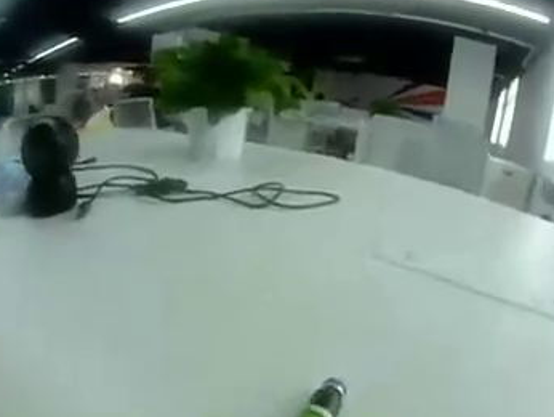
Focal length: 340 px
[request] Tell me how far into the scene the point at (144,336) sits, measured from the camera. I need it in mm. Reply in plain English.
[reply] From where the picture was taken, the point at (144,336) is about 213 mm away.
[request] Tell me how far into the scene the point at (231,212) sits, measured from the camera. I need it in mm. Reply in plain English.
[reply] Measured from the camera, the point at (231,212) is 467 mm away.
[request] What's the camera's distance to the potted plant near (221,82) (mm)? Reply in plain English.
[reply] From the look of it, the potted plant near (221,82) is 684 mm from the camera.
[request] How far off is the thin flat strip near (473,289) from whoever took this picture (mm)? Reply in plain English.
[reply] Along the camera's viewing axis, the thin flat strip near (473,289) is 316 mm out.
